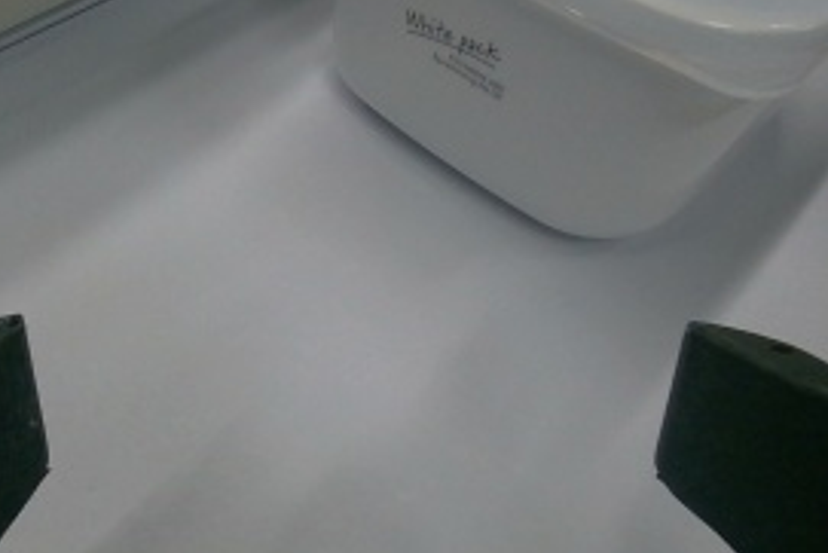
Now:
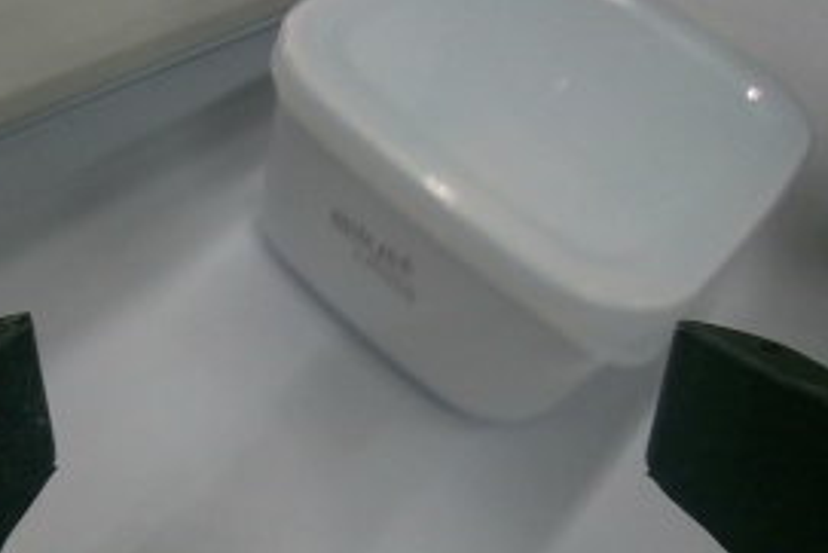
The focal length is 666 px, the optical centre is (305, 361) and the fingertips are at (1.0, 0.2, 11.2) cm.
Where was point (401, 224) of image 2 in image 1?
out of view
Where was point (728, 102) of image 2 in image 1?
out of view
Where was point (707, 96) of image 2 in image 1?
out of view
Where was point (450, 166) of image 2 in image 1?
out of view
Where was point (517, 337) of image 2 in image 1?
[631, 109]
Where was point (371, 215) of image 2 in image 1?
[446, 3]
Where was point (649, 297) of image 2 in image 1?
[792, 21]
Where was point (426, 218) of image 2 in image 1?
out of view
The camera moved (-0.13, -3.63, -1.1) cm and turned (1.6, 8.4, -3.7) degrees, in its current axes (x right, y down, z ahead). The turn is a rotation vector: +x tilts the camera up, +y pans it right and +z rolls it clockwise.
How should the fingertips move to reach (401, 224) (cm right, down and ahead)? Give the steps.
Same point in image 1: out of view, so can't triangulate
Depth by eye ≈ 14.8 cm
Right of the camera = (x - centre x) · depth / focal length = (401 - 305) · 14.8 / 666 = 2.1 cm
Down from the camera = (y - centre y) · depth / focal length = (224 - 361) · 14.8 / 666 = -3.0 cm
From the fingertips = (right, down, depth) - fingertips = (2.1, -3.0, 14.8) - (1.0, 0.2, 11.2) = (1.1, -3.2, 3.6) cm
If I closed now, would that point be between the fingertips? no
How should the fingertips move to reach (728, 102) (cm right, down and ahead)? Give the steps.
Same point in image 1: out of view, so can't triangulate
Depth by eye ≈ 17.1 cm
Right of the camera = (x - centre x) · depth / focal length = (728 - 305) · 17.1 / 666 = 10.9 cm
Down from the camera = (y - centre y) · depth / focal length = (102 - 361) · 17.1 / 666 = -6.7 cm
From the fingertips = (right, down, depth) - fingertips = (10.9, -6.7, 17.1) - (1.0, 0.2, 11.2) = (9.9, -6.9, 5.9) cm
If I closed now, would that point be between the fingertips? no
